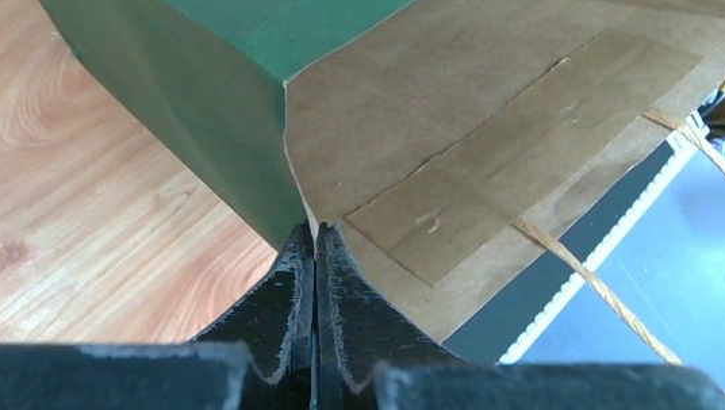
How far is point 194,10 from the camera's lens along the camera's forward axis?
0.417ft

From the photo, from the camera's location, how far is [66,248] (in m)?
0.318

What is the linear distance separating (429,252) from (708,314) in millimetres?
421

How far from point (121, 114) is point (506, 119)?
0.217 meters

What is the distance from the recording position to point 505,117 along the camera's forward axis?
0.826 feet

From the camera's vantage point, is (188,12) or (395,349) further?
(188,12)

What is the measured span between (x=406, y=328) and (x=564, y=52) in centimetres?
21.8

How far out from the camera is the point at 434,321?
19.8 centimetres

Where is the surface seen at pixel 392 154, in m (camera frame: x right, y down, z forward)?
(0.012, -0.022, 0.250)

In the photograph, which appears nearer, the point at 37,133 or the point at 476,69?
the point at 476,69

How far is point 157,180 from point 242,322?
27.7 centimetres

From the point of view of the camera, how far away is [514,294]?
0.442m

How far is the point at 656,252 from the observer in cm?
50.3

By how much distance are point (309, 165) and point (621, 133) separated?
0.127 meters

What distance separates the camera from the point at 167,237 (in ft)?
1.119

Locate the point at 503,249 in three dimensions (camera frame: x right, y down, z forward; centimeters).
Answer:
(5.1, 1.6, 21.7)

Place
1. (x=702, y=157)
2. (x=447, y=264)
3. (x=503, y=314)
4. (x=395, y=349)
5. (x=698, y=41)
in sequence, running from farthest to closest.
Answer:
(x=702, y=157), (x=503, y=314), (x=698, y=41), (x=447, y=264), (x=395, y=349)

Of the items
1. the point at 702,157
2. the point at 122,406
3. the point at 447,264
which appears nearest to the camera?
the point at 122,406

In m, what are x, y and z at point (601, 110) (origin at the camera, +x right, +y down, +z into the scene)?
(0.097, -0.039, 0.244)

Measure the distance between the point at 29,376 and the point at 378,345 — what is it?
51mm

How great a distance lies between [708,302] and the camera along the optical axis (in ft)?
1.730

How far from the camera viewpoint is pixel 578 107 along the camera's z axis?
247 millimetres

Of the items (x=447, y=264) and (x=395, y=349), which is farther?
(x=447, y=264)
